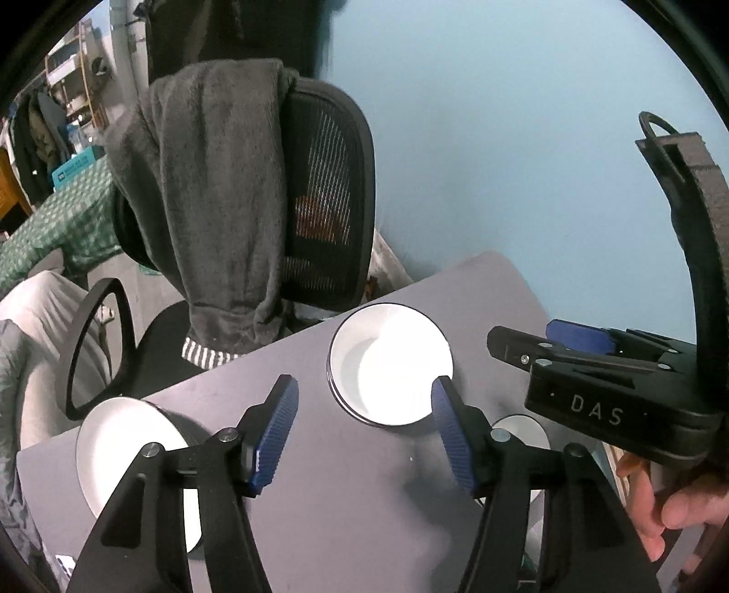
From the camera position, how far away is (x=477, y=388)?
1.001ft

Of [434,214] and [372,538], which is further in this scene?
[434,214]

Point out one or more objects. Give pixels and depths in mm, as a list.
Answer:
- grey bench (346,492): 233 mm

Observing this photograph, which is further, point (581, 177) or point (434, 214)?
point (434, 214)

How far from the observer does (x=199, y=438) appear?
0.732 feet

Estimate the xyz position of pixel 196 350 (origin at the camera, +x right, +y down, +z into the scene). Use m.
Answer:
(-0.315, 0.080, 0.456)

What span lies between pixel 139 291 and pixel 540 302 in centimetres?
135.8

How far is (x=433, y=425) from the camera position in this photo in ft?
0.911

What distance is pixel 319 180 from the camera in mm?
309

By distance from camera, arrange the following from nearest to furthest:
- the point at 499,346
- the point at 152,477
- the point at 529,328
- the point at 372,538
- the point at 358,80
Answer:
the point at 152,477, the point at 499,346, the point at 372,538, the point at 529,328, the point at 358,80

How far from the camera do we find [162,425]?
7.84 inches

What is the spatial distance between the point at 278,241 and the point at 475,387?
31.8 centimetres

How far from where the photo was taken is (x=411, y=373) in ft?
0.867

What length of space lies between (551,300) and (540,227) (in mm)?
121

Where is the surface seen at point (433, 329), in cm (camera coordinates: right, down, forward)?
(6.7, 2.1, 26.0)

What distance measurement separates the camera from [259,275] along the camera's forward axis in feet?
1.346

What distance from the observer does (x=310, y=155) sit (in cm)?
29.1

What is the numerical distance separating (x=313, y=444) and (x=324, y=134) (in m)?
0.332
